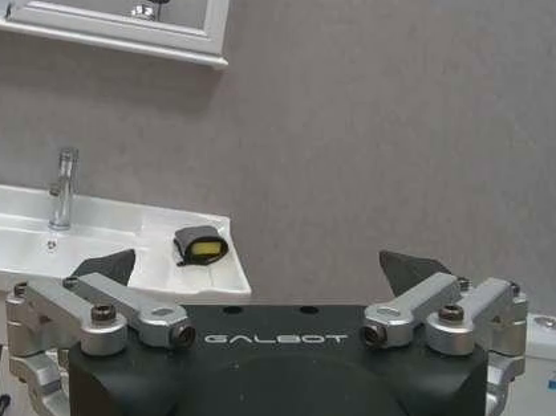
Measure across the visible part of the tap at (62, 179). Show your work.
Physical size ≈ 20.1 cm
Edges: (57, 230), (66, 147)
Size in the image = sqrt((66 - 57)^2 + (230 - 147)^2) = 83 px
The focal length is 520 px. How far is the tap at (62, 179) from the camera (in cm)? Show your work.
Depth = focal length * physical size / size in the image = 520 * 20.1 / 83 = 125.9 cm
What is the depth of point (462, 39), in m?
1.344
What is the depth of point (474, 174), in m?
1.377
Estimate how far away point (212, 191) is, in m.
1.326
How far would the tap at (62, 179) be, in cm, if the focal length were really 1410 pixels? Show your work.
Depth = focal length * physical size / size in the image = 1410 * 20.1 / 83 = 341.5 cm
